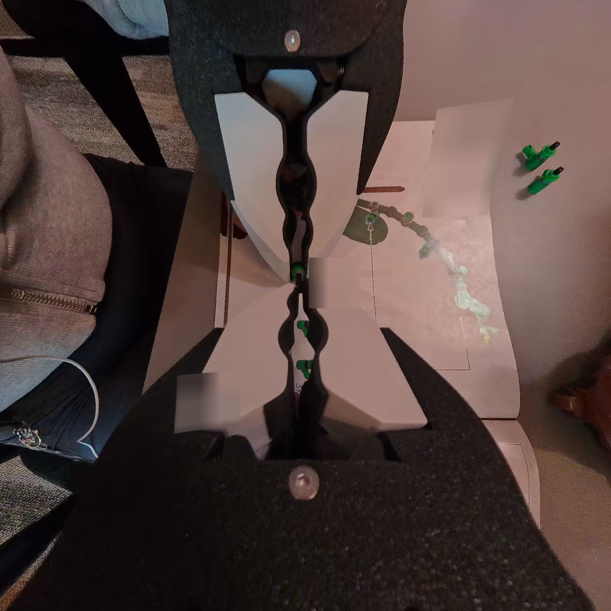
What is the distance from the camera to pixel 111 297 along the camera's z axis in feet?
0.756

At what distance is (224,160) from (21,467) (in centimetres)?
123.9

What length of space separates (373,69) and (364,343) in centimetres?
10.9

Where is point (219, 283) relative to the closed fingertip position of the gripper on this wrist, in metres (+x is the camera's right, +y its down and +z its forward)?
(-0.054, -0.004, 0.021)

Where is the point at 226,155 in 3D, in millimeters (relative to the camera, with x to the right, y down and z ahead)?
(-35, -67, 114)

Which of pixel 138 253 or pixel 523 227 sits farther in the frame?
pixel 138 253

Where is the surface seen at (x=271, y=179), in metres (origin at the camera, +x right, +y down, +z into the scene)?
(-0.016, -0.059, 0.120)

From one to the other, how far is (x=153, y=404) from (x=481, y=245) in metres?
0.193

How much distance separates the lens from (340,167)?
0.121m

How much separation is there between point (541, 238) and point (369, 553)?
20.5 centimetres

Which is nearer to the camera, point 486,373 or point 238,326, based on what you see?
point 238,326

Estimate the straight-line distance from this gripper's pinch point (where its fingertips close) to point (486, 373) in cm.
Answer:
11.9

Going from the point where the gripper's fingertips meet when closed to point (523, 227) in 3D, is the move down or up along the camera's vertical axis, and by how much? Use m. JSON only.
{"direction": "up", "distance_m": 0.041}

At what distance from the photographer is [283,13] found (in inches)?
3.54

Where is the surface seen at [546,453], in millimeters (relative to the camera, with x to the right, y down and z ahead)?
(134, 83, 143)

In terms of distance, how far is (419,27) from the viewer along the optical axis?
0.640ft

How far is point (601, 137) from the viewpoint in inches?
6.93

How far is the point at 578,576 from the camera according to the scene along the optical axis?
0.132 m

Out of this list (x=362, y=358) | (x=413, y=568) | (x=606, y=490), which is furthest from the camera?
(x=606, y=490)

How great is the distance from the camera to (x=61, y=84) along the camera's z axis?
1050 mm

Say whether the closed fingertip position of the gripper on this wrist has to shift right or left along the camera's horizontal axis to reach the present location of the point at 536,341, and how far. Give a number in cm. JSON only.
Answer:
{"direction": "right", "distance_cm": 14.0}

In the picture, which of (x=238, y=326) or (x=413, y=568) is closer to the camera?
(x=413, y=568)

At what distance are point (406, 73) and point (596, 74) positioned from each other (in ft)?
0.445

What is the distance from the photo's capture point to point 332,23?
92 mm

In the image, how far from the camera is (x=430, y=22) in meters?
0.196

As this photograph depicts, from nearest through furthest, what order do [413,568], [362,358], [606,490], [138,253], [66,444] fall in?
[413,568] → [362,358] → [606,490] → [138,253] → [66,444]

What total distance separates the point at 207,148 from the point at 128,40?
0.218m
